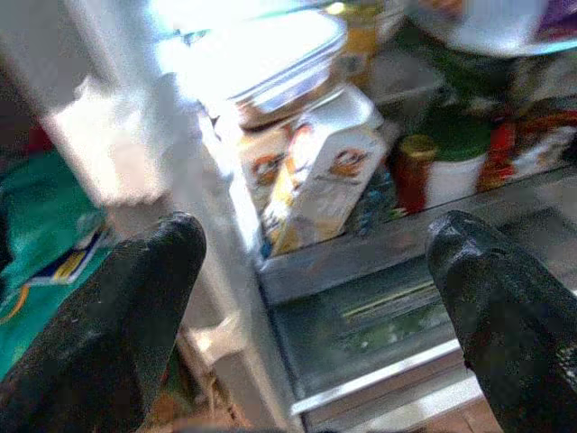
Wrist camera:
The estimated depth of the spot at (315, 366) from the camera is 0.449 m.
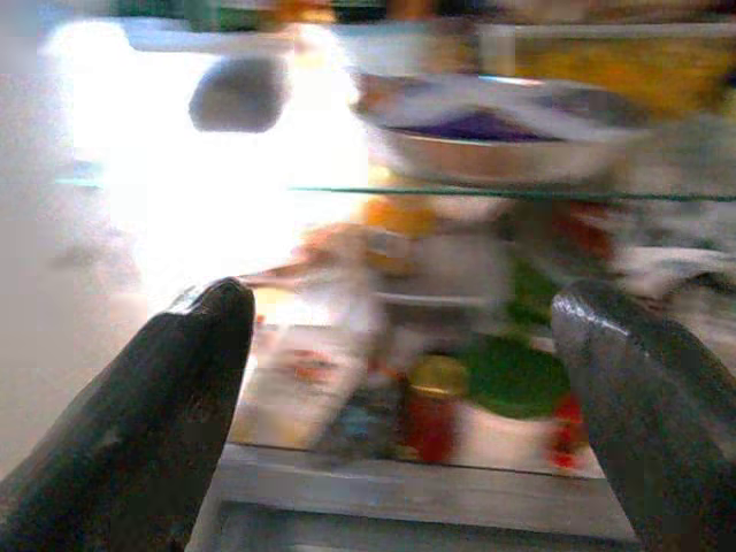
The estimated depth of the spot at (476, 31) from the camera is 0.341 m.
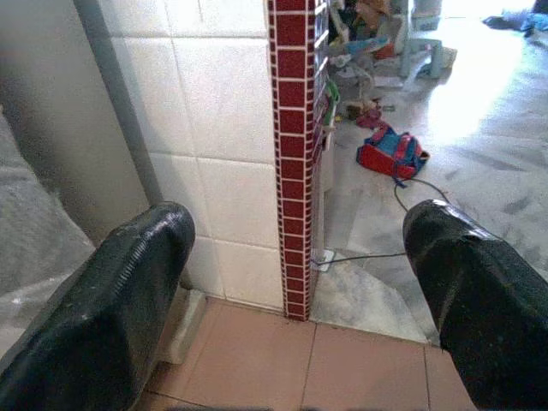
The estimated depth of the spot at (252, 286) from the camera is 0.945 m.
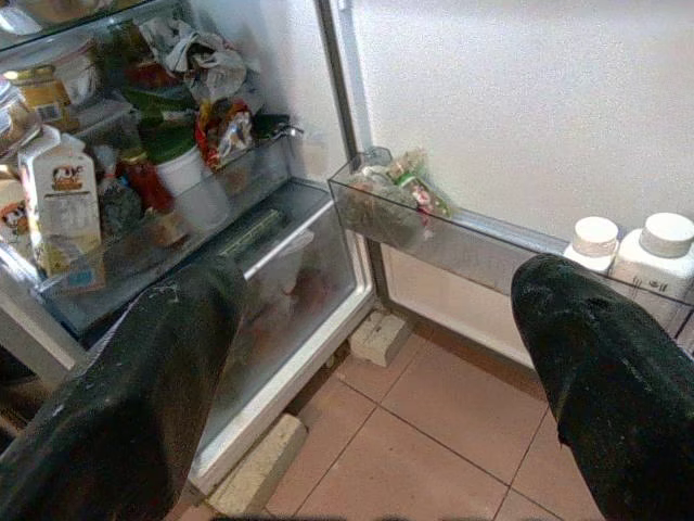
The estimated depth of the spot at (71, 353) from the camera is 0.513 m.
